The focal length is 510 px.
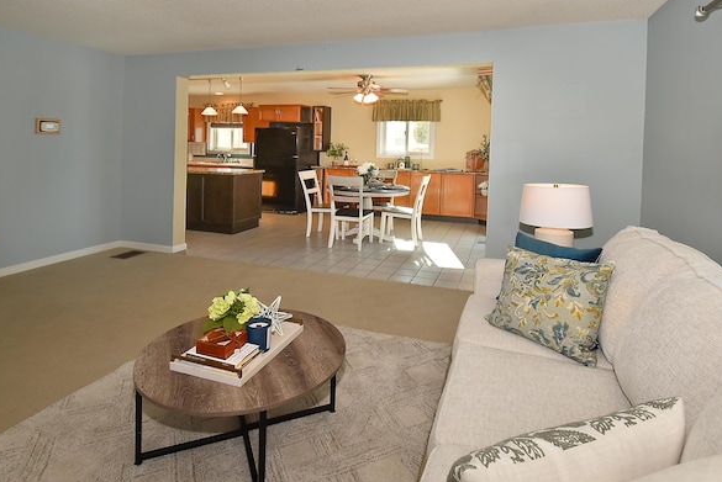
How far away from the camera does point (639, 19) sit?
13.1 ft

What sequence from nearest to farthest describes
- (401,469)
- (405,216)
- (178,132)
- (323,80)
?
(401,469) → (178,132) → (405,216) → (323,80)

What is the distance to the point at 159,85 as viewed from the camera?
19.2 ft

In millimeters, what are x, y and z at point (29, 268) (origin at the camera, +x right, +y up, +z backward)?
(-3312, -270, -5094)

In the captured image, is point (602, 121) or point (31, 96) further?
point (31, 96)

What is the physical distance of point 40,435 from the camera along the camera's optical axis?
84.1 inches

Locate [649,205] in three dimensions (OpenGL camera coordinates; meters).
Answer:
(2.20, 0.27, -3.88)

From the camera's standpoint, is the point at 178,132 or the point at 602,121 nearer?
the point at 602,121

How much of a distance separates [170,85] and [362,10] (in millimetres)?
2873

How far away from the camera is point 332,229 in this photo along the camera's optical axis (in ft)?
21.7

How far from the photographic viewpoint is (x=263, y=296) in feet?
14.3

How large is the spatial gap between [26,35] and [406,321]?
4.52 meters

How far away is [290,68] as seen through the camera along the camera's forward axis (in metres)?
5.25

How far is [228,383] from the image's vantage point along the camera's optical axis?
1810 mm

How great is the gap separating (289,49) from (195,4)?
4.78 feet

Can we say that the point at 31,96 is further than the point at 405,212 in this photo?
No

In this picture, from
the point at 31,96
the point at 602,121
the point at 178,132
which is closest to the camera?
the point at 602,121

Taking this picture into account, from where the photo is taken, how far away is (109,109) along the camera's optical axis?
590 cm

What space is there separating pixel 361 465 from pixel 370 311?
205cm

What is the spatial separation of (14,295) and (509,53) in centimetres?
465

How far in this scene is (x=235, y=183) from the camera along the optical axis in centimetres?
730

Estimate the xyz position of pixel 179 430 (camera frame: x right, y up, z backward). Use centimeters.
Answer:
(-78, -82, -220)

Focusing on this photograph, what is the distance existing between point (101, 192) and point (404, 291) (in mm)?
3798
